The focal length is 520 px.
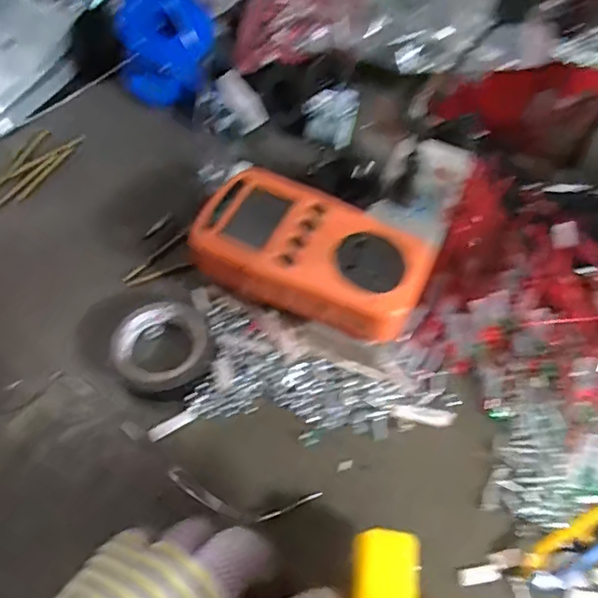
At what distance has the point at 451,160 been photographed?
0.36 m

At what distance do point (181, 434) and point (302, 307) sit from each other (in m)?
0.10

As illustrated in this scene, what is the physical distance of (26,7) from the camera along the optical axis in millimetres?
418

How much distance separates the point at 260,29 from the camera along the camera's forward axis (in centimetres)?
39.7

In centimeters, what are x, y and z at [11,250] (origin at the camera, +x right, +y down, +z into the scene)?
(-19.3, -3.3, 34.9)

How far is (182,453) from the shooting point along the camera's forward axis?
0.29 meters

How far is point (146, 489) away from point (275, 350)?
0.11 metres

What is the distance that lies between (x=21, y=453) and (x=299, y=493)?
0.15 meters

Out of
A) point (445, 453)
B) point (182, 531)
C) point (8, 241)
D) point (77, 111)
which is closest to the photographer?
point (182, 531)

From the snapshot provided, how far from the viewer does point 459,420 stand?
30.9cm

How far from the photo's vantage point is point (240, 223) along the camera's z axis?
29.9 centimetres

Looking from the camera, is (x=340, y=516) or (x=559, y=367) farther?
(x=559, y=367)

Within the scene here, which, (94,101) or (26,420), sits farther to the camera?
(94,101)

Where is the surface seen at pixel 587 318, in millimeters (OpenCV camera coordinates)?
(172, 12, 309)

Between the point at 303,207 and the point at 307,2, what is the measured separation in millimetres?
201

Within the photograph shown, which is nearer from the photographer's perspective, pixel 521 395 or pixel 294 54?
pixel 521 395

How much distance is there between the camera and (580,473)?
29.1 centimetres

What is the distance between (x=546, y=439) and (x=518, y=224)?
13.8cm

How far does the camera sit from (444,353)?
321 millimetres

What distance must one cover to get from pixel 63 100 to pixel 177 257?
0.18 metres

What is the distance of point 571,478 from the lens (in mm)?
290

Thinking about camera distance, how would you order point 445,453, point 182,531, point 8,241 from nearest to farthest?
point 182,531 → point 445,453 → point 8,241

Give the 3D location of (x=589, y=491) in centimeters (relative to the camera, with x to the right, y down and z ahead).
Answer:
(16.1, 10.7, 28.8)
